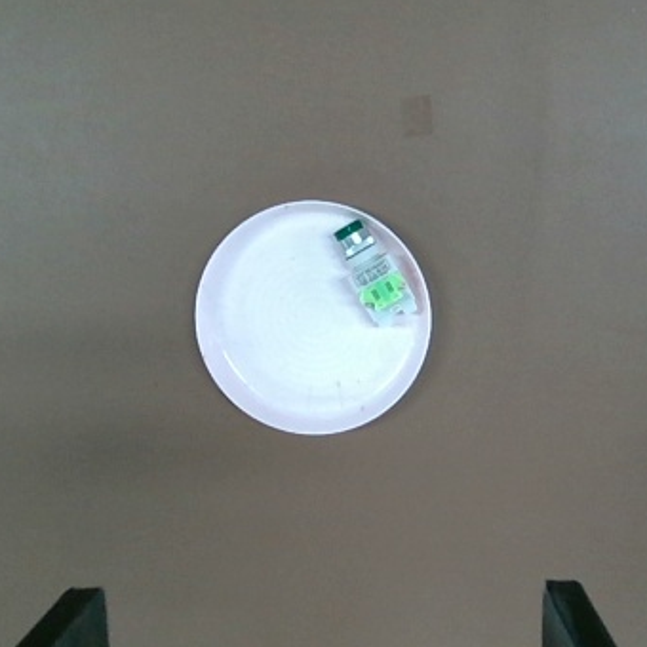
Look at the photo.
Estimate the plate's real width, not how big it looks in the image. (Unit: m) about 0.185 meters
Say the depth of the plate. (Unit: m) about 0.596 meters
